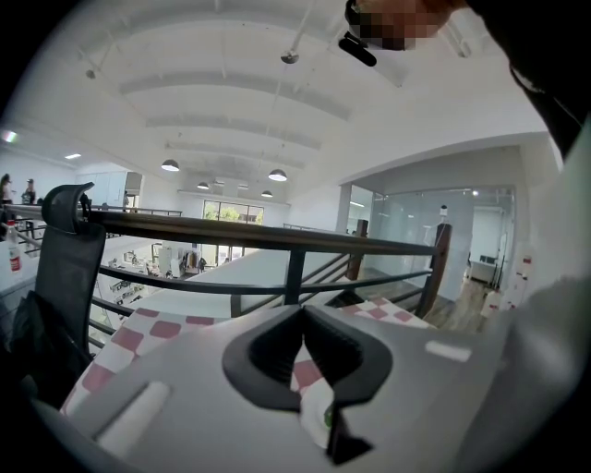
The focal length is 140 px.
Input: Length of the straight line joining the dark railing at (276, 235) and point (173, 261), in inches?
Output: It's about 247.5 in.
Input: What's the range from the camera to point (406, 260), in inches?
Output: Its depth is about 122.4 in.
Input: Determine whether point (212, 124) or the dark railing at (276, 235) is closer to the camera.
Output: Going with the dark railing at (276, 235).
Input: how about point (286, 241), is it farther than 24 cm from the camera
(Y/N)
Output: Y
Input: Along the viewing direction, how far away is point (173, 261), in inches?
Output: About 170.9 in.
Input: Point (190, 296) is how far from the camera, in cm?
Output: Estimated at 139.7 cm.
